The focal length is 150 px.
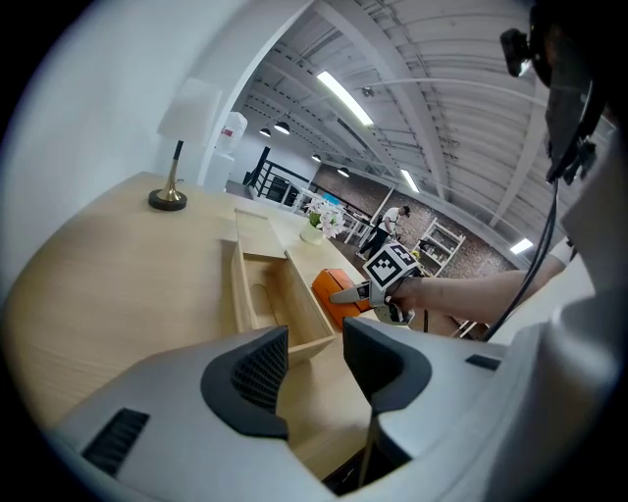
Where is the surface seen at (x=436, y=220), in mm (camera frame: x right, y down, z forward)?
(3490, -870, 3560)

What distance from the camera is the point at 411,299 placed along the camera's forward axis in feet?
0.838

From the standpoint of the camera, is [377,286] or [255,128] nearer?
[377,286]

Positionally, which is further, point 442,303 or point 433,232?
point 433,232

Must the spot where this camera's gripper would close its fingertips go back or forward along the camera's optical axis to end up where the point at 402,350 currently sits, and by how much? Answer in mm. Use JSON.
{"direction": "back", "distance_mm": 59}

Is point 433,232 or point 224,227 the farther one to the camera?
point 433,232

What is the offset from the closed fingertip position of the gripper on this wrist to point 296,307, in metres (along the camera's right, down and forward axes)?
(-0.045, 0.058, 0.163)

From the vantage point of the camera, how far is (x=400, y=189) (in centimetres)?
431.4

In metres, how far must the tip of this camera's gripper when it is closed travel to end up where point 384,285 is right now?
0.188

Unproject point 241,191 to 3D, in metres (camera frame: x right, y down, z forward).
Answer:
(-1.937, -1.532, 3.492)

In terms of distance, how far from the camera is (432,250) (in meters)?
3.553

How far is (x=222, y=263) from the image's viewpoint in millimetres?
312

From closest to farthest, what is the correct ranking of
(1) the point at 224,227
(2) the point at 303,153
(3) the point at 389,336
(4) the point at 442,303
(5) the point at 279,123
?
1. (3) the point at 389,336
2. (4) the point at 442,303
3. (1) the point at 224,227
4. (5) the point at 279,123
5. (2) the point at 303,153

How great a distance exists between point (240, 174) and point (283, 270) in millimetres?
5653

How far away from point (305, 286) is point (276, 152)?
20.165 ft

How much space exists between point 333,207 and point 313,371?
0.616 m

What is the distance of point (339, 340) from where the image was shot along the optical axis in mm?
299

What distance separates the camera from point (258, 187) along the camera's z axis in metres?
3.783

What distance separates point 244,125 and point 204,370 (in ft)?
6.305

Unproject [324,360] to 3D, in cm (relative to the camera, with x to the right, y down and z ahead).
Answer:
(1.6, 21.0, 24.3)

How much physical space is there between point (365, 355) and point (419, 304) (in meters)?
0.255

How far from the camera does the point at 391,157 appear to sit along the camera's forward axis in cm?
356.1

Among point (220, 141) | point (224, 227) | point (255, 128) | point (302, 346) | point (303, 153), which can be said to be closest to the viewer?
point (302, 346)

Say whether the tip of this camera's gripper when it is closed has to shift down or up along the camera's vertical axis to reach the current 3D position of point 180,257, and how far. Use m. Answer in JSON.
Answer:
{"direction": "up", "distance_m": 0.037}

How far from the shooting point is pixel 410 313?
0.265 meters

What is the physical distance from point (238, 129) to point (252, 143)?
14.122 ft

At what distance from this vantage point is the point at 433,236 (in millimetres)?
3614
